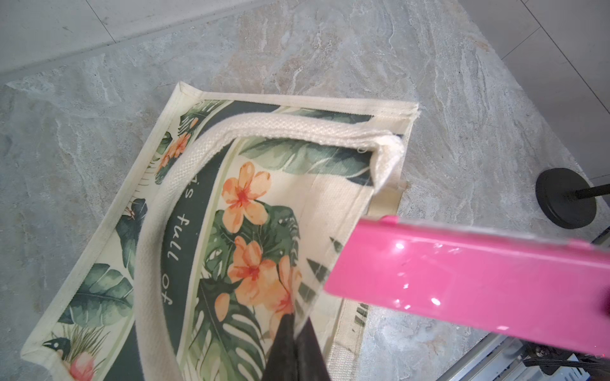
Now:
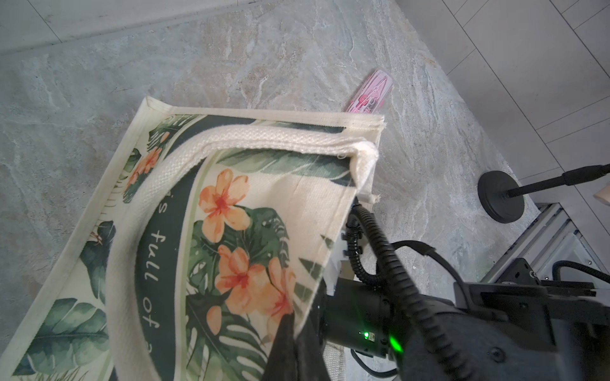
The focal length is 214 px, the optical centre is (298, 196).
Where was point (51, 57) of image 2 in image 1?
[107, 56]
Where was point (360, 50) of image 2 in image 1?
[401, 36]
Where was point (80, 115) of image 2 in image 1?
[130, 109]
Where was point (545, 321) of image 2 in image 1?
moved
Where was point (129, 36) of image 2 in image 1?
[172, 33]
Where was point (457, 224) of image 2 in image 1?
[508, 228]
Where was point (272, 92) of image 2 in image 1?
[306, 84]
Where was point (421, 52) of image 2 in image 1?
[471, 34]
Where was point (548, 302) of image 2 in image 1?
moved
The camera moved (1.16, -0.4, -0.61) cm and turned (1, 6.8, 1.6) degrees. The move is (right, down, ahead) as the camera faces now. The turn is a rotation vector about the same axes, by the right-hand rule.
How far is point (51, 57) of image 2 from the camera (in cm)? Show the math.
Same point in image 1: (107, 56)
Lens distortion: small, but non-square pixels can throw off triangulation
Depth by eye ~ 32.2 cm
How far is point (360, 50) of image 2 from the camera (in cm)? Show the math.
Same point in image 1: (401, 36)
Lens distortion: small, but non-square pixels can throw off triangulation
Depth by eye ~ 48.9 cm
